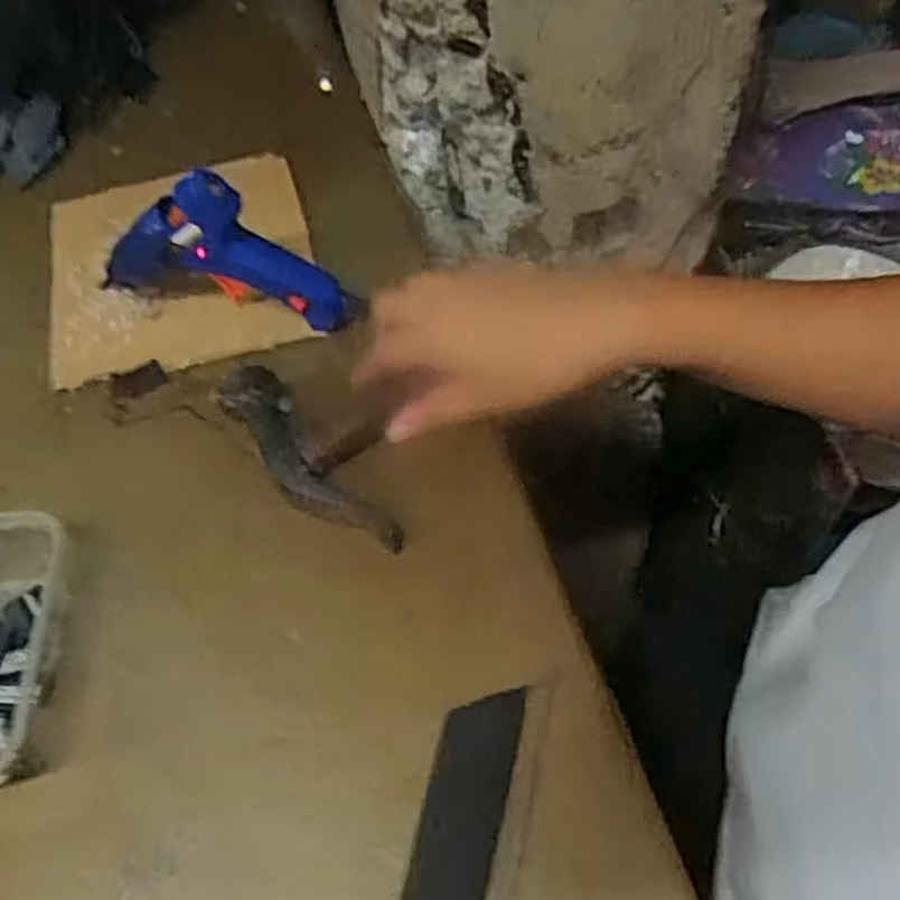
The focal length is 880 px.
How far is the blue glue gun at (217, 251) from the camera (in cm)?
46.5
